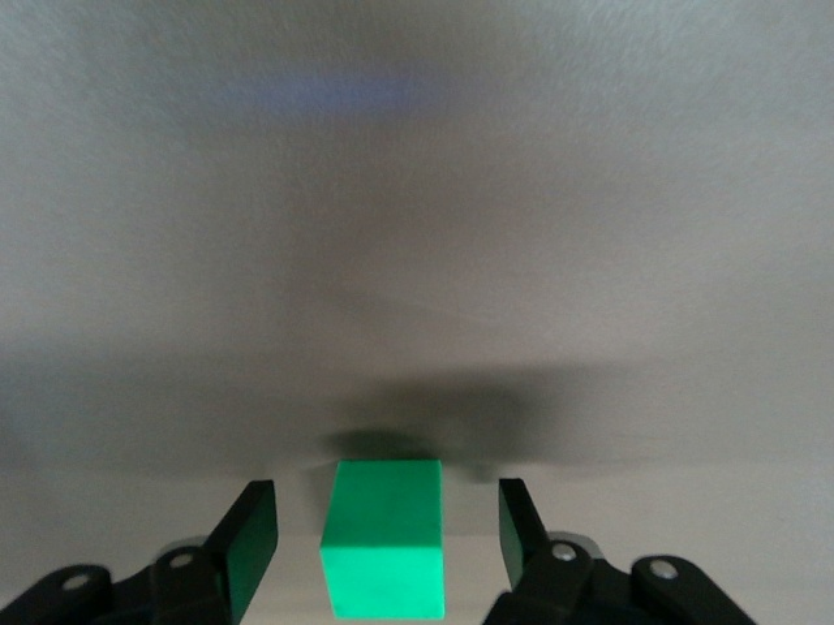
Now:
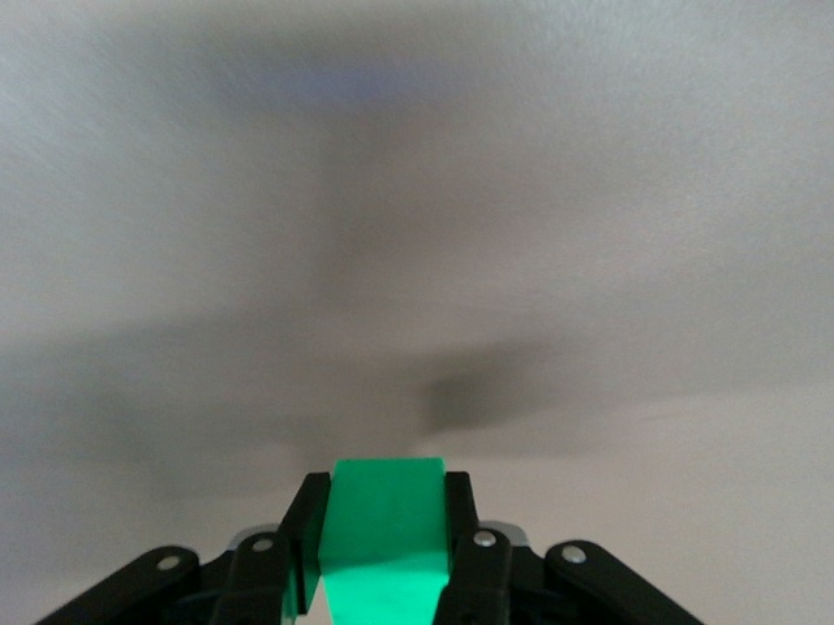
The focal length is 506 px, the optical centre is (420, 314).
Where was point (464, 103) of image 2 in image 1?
[443, 40]
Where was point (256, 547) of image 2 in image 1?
on the gripper
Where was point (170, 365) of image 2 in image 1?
[31, 324]
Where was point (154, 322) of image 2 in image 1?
[12, 266]
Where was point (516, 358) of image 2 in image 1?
[464, 372]
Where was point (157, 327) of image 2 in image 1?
[15, 273]
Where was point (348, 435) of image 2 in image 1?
[252, 438]
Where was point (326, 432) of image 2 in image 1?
[225, 431]
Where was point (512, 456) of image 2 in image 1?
[444, 485]
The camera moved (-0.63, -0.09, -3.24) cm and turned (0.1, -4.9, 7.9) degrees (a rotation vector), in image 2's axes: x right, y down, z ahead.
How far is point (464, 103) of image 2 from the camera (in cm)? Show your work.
In image 1: (443, 40)
Lens distortion: small
With the camera's turn undone = (443, 40) rotated by (-0.1, 4.9, -7.9) degrees = (448, 36)
Disparity in y = 36 - 103 = -67 px
Pixels from centre = 36 - 314 = -278 px
Depth = (focal length * move down - pixels from centre * move ahead) / disparity = (506 * (-0.09) - (-278) * (-3.24)) / (-67) = (-45.54 - 900.72) / (-67) = -946.26 / (-67) = 14.1 cm
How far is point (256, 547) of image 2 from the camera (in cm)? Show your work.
In image 1: it moves with the camera, so can't triangulate
Depth ≈ 11.4 cm
